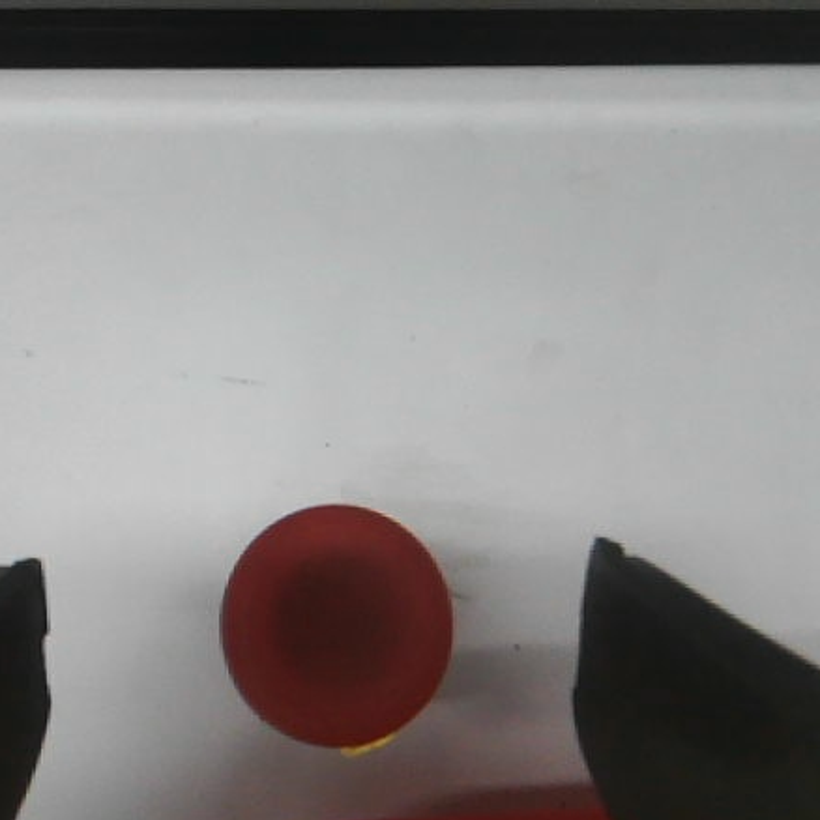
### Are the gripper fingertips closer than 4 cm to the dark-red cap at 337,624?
Yes.

